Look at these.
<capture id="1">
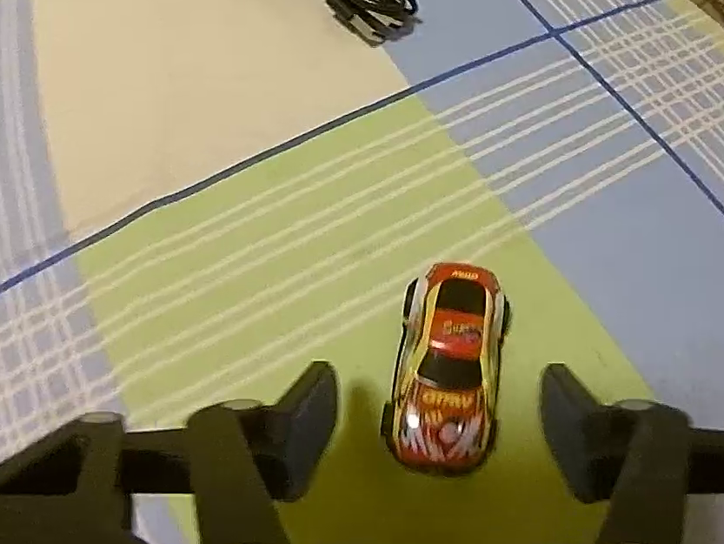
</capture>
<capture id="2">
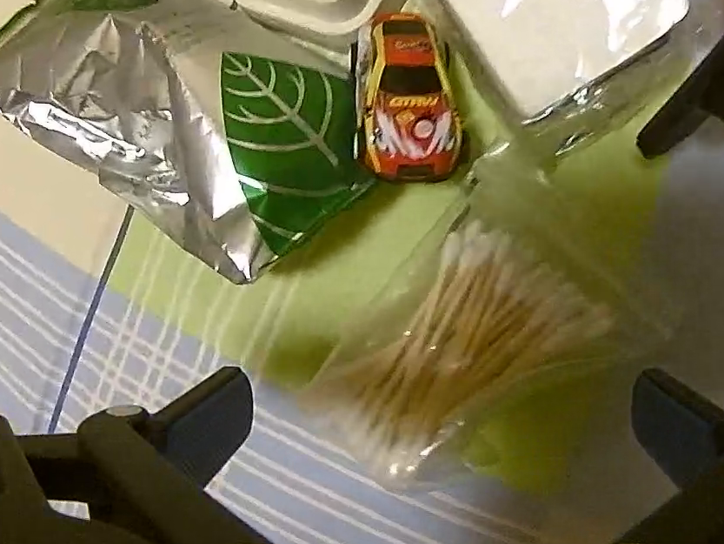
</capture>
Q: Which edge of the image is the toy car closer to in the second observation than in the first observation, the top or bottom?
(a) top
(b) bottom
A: (a) top
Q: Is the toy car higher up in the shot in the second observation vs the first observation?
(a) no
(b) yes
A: (b) yes
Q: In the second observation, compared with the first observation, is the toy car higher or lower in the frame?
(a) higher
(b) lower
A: (a) higher
